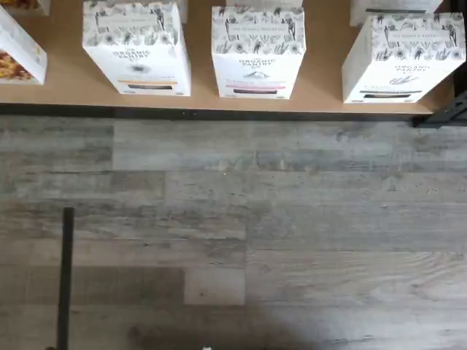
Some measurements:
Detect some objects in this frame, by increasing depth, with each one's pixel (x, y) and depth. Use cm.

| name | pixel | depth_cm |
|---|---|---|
| white patterned box | [395, 57] | 56.6 |
| white patterned box | [257, 53] | 57.0 |
| white patterned box | [140, 48] | 57.9 |
| white patterned box | [22, 61] | 68.1 |
| black metal pole | [63, 328] | 76.8 |

